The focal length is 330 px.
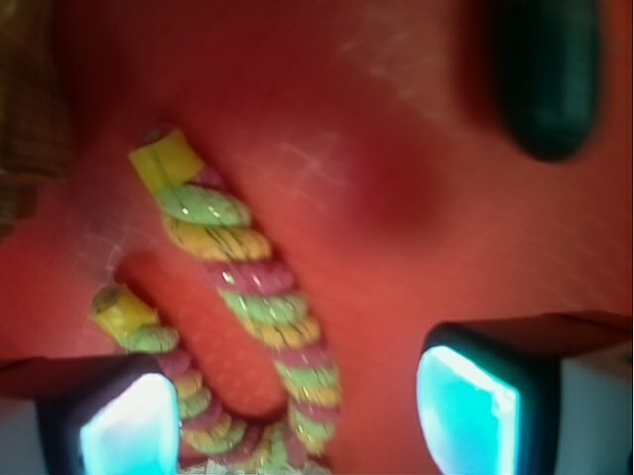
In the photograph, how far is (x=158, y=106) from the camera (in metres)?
0.09

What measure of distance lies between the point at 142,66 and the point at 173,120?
0.052 feet

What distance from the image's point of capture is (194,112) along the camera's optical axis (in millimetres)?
89

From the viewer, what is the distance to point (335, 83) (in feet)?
0.28

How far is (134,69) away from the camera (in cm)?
8.5

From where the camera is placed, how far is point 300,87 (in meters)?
0.09

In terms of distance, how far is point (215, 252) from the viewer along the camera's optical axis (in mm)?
92

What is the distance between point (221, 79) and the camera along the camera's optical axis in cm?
8.6

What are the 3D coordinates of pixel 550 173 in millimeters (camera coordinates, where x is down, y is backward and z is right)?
(-21, -94, 76)

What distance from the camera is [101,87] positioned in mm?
86

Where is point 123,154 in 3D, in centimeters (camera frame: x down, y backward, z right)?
(-2.6, -9.4, -5.2)

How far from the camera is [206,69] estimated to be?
0.09 metres

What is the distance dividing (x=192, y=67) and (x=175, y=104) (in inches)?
0.42

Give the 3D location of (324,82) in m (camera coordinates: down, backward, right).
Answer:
(-0.043, -0.086, 0.006)
